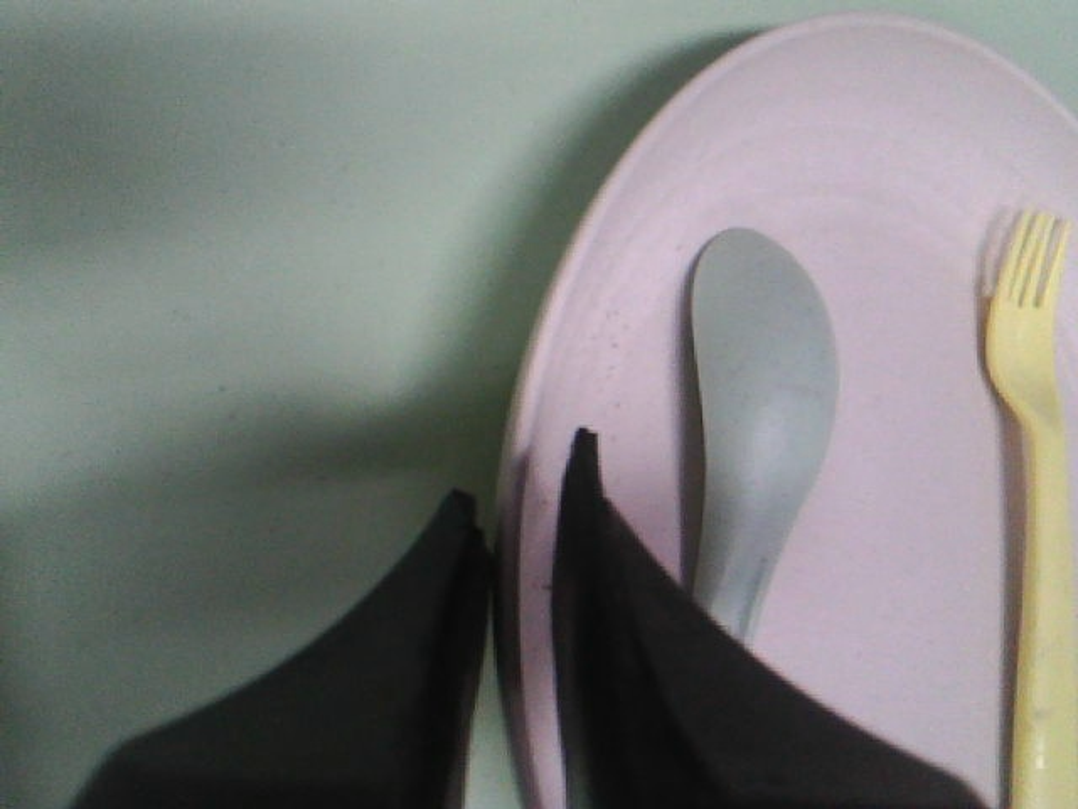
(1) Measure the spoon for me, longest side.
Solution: Maybe 76 mm.
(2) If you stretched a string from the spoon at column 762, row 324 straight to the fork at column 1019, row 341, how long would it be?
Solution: About 96 mm.
